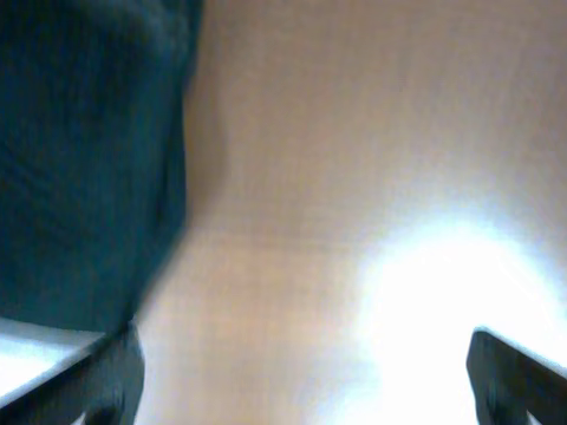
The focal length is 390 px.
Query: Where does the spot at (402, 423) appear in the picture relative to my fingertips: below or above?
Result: below
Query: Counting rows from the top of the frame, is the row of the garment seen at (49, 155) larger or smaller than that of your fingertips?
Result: smaller
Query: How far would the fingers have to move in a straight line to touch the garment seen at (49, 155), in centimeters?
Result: 22.8 cm
